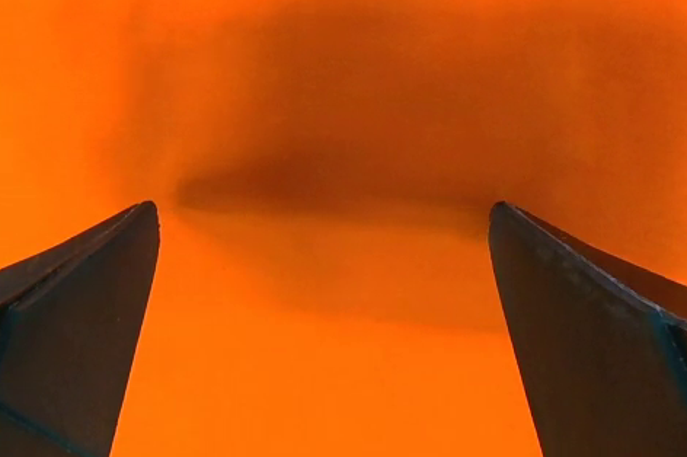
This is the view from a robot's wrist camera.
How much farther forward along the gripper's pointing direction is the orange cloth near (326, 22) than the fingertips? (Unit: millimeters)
Roughly 26 mm.

